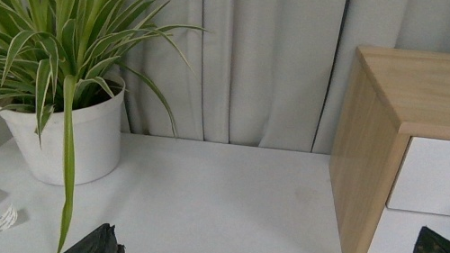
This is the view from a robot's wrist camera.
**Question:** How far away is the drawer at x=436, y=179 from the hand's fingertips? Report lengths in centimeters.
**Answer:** 28.2 centimetres

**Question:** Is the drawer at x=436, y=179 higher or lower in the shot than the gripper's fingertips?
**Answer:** higher

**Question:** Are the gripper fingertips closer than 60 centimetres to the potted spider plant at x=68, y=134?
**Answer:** yes

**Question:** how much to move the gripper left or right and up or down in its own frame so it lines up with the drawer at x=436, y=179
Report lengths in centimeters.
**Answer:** right: 17.7 centimetres / down: 10.1 centimetres

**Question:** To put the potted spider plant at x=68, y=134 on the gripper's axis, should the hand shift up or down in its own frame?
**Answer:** down

